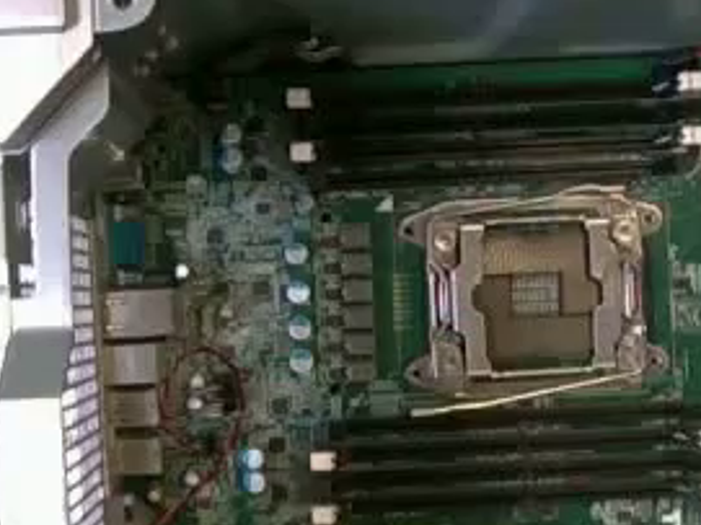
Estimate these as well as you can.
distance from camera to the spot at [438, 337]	39.3cm
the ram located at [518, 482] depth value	39.4cm
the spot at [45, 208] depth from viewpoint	25.9cm
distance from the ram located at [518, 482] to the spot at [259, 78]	18.6cm
